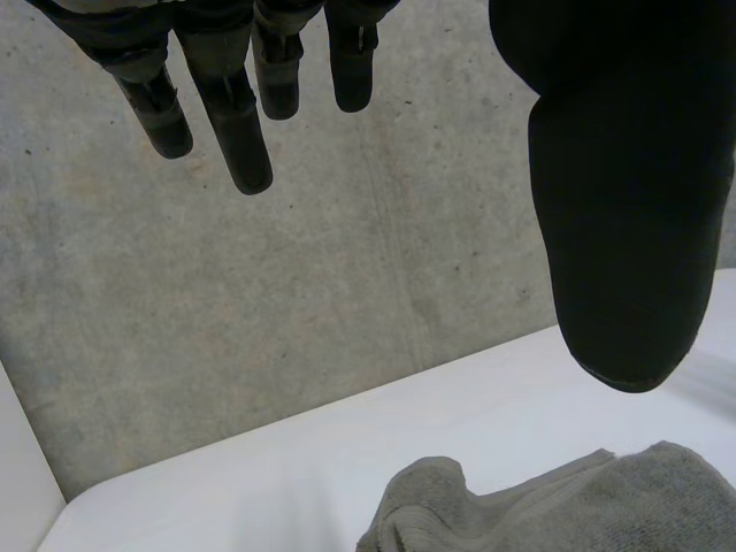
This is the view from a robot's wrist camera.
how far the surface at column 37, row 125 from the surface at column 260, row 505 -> 22.0 in.
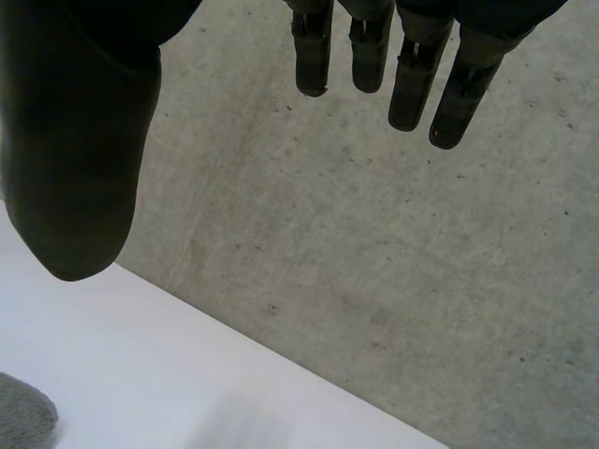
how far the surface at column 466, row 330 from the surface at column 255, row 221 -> 16.9 in.
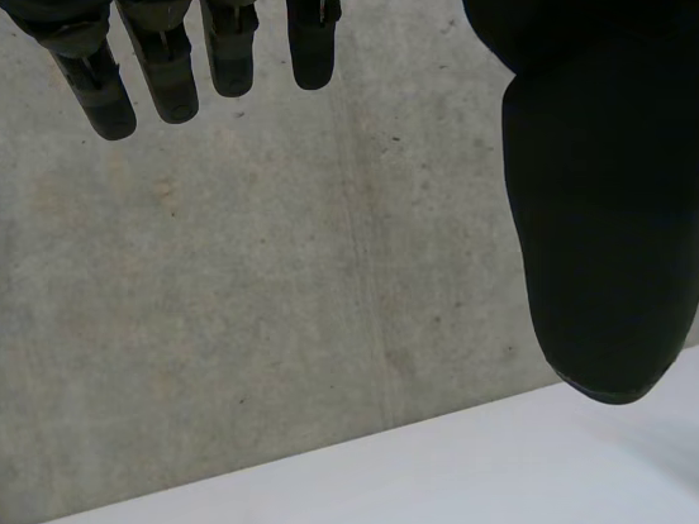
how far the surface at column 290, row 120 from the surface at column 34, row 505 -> 24.6 in.
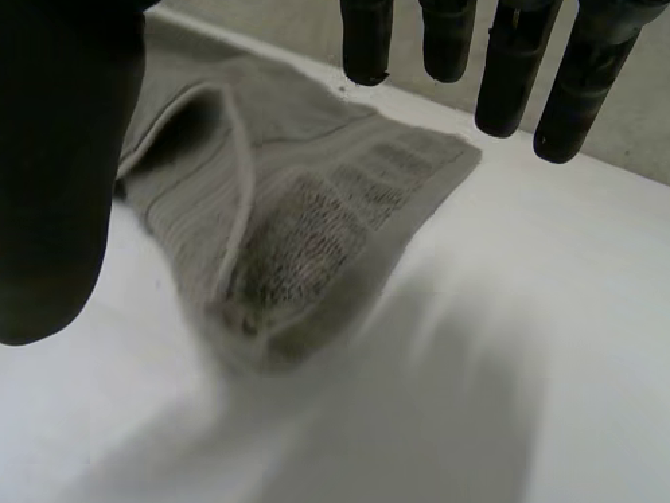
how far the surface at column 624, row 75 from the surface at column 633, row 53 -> 0.9 in.
